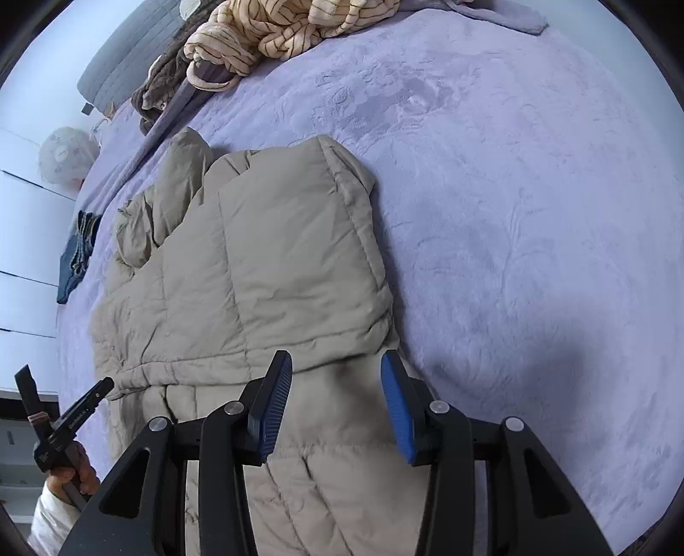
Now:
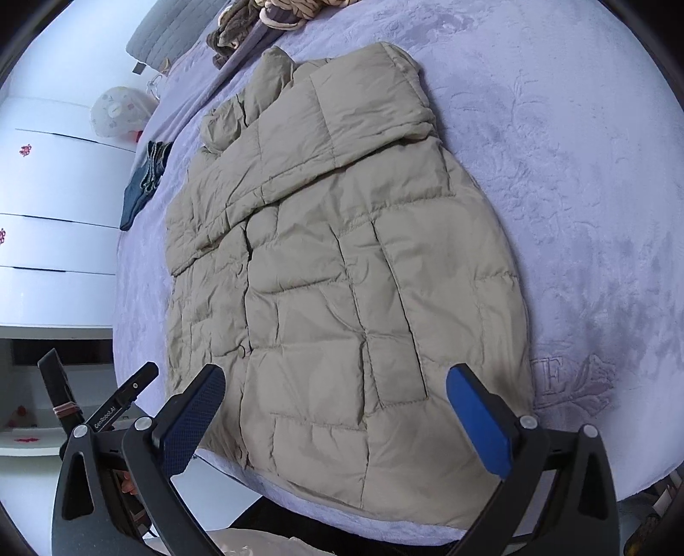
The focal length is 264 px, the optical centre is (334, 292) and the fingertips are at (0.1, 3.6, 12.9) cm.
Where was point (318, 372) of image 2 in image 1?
out of view
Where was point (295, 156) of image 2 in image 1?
[202, 344]
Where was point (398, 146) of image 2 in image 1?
[336, 365]
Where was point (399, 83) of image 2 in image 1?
[341, 239]
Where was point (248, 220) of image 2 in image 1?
[166, 387]
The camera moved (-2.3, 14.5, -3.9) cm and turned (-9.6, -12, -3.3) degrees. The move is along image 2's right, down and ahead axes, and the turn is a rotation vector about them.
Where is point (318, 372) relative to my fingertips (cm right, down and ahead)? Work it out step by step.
Same point in image 1: out of view, so can't triangulate
Estimated depth ≈ 21.8 cm
Right of the camera ≈ -1.4 cm
Down from the camera ≈ 6.8 cm
From the fingertips = (right, down, depth) - fingertips = (-1.4, 6.8, 21.8) - (0.1, 3.6, 12.9) = (-1.5, 3.2, 8.9) cm
Would closing now pinch that exact spot? no
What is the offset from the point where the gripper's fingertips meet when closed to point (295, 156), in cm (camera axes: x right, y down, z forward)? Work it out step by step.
Same point in image 1: (202, 344)
Lens distortion: too large to triangulate
Estimated depth ≈ 25.0 cm
Right of the camera ≈ -4.2 cm
Down from the camera ≈ -14.4 cm
From the fingertips = (right, down, depth) - fingertips = (-4.2, -14.4, 25.0) - (0.1, 3.6, 12.9) = (-4.3, -18.0, 12.1) cm
Would closing now pinch that exact spot? no
